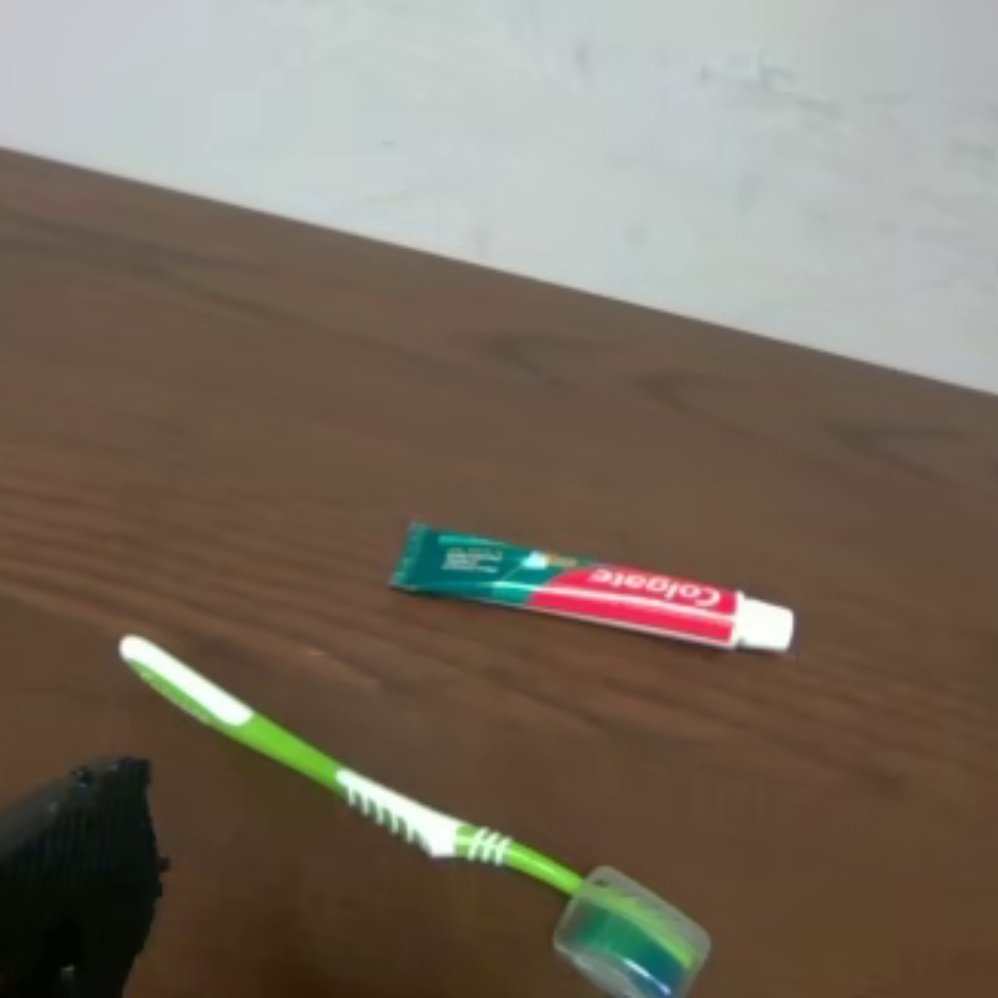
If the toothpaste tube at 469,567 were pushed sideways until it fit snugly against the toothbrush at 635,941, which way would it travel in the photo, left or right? right
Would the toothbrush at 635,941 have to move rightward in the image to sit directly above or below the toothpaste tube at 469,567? no
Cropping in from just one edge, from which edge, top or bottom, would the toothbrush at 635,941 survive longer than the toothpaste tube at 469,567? top
